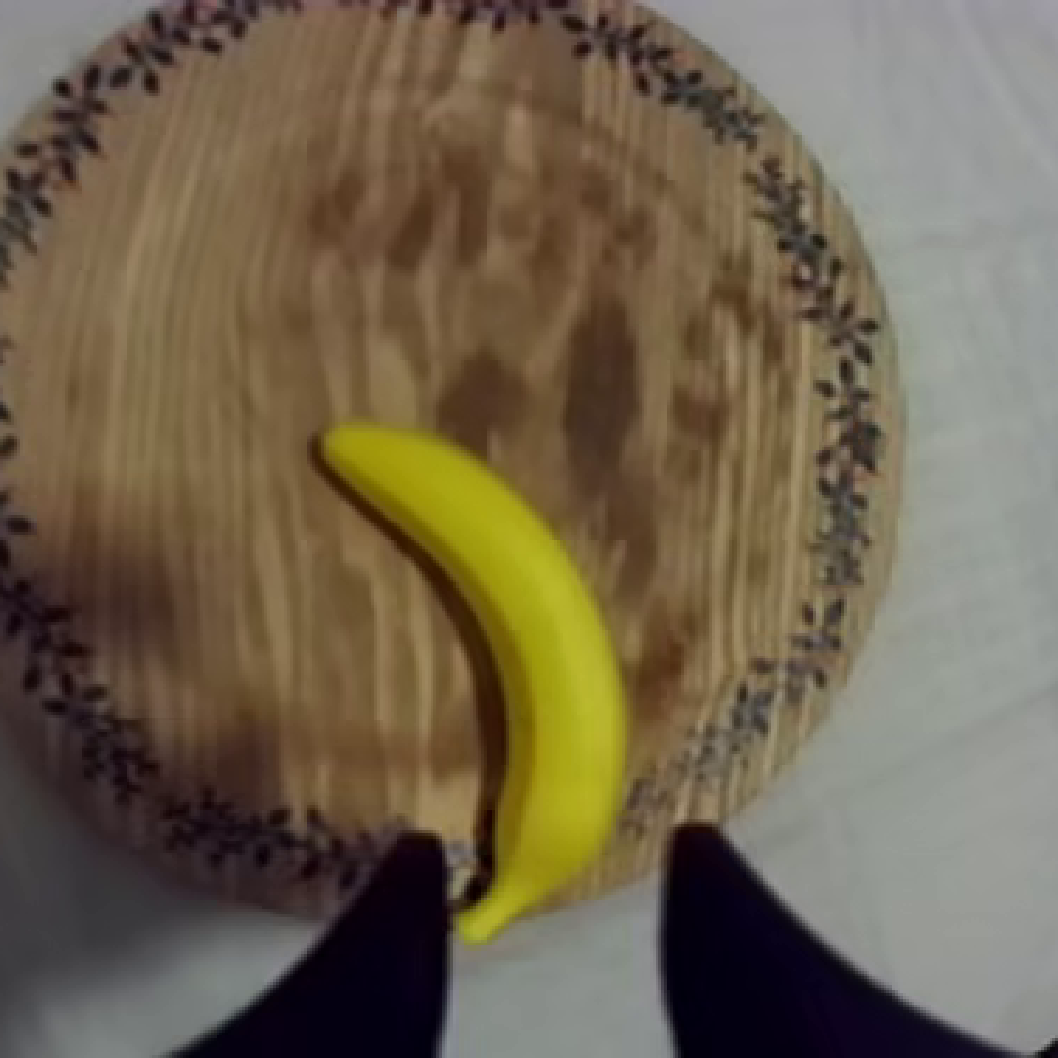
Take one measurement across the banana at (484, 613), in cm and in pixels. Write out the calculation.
Actual size ≈ 14.6 cm
Endpoints: (434, 436), (562, 885)
Apparent size = √((562 - 434)² + (885 - 436)²) = 467 px
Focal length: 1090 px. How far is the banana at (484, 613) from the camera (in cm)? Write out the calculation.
Depth = focal length · actual size / apparent size = 1090 · 14.6 / 467 = 34.1 cm
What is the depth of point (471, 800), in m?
0.346
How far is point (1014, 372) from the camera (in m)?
0.401
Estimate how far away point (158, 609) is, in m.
0.327
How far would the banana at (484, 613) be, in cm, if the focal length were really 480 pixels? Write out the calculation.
Depth = focal length · actual size / apparent size = 480 · 14.6 / 467 = 15.0 cm
